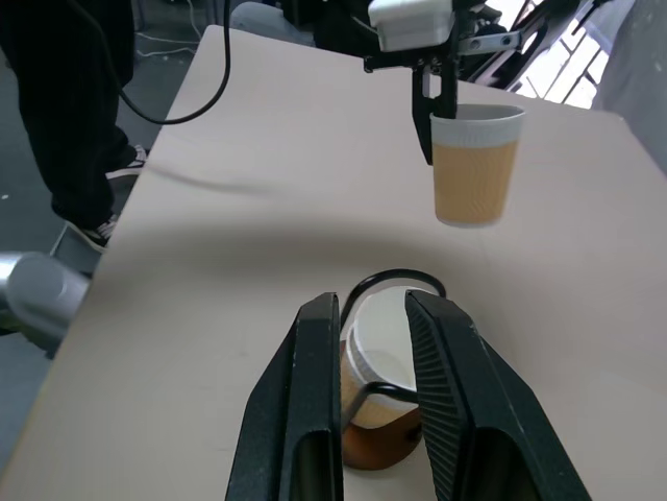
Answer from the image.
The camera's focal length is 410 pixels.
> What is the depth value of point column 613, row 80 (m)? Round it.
Roughly 0.92m.
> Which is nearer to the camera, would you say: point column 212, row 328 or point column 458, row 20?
Point column 458, row 20.
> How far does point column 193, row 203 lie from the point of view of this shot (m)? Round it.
Roughly 0.42m.
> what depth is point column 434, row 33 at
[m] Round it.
Roughly 0.27m.
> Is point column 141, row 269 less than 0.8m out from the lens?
Yes.
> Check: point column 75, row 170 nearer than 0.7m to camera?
No.
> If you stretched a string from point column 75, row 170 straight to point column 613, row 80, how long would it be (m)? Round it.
Roughly 1.29m.
